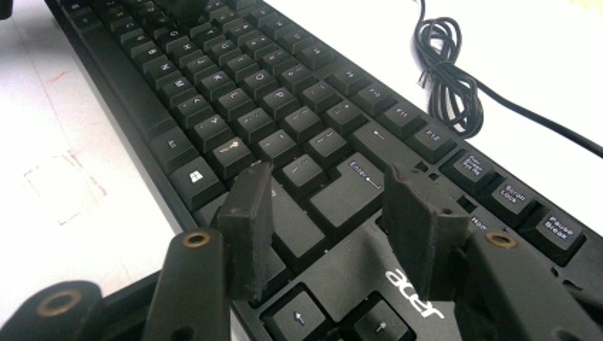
What's the z-distance of the coil near 448,78 from the camera? Report lengths in centimetres.
Answer:
18.5 cm
Which is nearer in depth, the spot at pixel 270,76 or the Enter key near 351,188?
Answer:
the Enter key near 351,188
Along the viewing direction, how far away is the spot at pixel 61,183? Report lengths in centimetres.
Answer:
15.5 cm
Which of the two, the spot at pixel 487,256 or the spot at pixel 47,213, is further from the camera?
Answer:
the spot at pixel 47,213
how far away is the spot at pixel 20,56 from the camera in this shot
Report lengths in centimetres.
Answer:
21.5 cm
Is the spot at pixel 575,165 less than 40 cm away from where the picture was taken? True or false?
Answer:
true
Distance from camera to the spot at pixel 27,213: does it exceed 6 cm? True or false?
Answer:
true
